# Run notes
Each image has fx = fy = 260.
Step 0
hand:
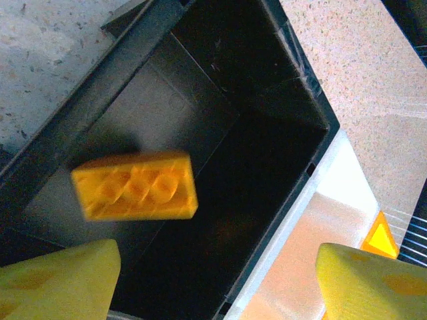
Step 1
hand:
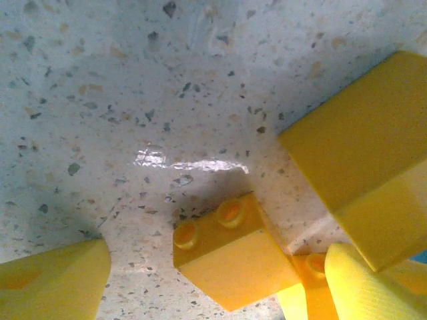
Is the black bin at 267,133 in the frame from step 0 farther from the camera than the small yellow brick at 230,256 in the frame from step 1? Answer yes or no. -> yes
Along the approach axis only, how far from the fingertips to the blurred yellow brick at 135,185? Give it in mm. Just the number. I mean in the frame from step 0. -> 42
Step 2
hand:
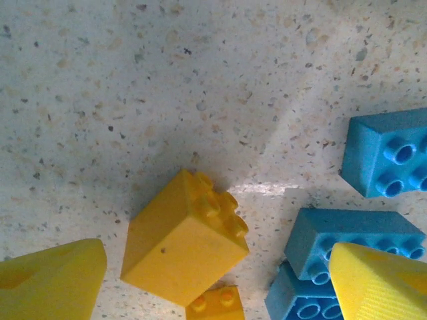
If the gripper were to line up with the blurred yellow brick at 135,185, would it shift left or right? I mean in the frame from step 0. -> left
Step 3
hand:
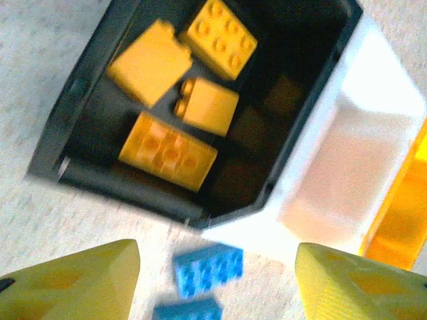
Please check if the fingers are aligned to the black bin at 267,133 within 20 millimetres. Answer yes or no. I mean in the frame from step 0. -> no
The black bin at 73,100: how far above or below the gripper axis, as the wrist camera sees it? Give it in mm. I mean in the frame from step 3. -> up by 48
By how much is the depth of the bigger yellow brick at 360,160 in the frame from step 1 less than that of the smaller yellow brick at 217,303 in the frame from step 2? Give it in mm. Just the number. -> 86
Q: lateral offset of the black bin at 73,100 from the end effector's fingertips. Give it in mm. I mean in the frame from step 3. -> left by 56
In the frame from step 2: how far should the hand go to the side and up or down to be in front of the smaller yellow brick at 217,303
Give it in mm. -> right by 0, down by 63
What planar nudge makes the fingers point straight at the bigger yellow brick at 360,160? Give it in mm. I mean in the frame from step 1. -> right by 32, up by 46
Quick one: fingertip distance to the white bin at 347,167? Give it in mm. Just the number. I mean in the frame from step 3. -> 202
